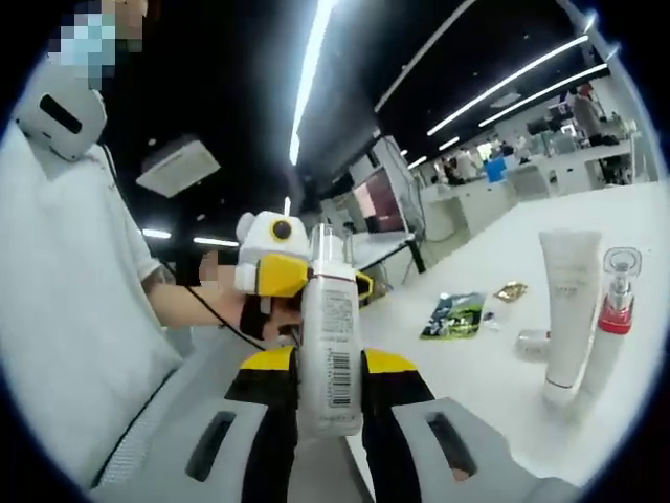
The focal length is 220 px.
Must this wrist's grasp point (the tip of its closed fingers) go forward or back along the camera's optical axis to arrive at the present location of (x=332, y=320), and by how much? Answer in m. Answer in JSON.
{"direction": "back", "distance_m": 0.029}

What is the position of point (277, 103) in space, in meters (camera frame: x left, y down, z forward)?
(0.652, -1.818, 2.211)

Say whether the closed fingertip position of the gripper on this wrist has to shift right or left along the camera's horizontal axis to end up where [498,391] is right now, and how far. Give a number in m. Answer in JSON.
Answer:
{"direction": "right", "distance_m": 0.193}

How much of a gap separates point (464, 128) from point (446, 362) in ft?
17.86

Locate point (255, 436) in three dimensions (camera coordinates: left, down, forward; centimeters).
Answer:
(2.1, 5.2, 4.4)

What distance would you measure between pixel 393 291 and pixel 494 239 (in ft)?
1.39

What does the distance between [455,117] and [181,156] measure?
5.24m

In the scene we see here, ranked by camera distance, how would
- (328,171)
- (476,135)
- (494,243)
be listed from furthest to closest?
(476,135), (328,171), (494,243)

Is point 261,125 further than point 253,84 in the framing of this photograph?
Yes

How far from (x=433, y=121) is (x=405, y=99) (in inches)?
46.78

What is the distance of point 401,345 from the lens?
389 mm

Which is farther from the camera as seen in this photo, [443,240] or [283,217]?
[443,240]

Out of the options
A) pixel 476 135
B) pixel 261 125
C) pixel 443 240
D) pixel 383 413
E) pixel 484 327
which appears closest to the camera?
pixel 383 413

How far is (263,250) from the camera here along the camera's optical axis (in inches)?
8.96

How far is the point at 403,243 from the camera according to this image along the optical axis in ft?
2.17

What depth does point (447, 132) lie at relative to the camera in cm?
403.0

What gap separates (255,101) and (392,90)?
2.08m

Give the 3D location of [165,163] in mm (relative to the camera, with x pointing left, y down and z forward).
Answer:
(2010, -1074, 1986)

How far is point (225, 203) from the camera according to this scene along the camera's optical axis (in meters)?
4.02

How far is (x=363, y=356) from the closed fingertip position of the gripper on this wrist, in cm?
3.5

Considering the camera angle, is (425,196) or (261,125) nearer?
(261,125)

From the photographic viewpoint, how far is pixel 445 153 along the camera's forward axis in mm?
4218

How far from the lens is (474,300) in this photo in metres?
0.39

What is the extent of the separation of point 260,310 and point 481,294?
0.44 m

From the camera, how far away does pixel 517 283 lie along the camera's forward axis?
34.5 centimetres

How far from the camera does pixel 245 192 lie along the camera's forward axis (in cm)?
388.2

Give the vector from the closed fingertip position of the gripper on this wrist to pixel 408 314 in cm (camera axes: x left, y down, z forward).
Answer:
(-17.1, 9.2, 36.0)
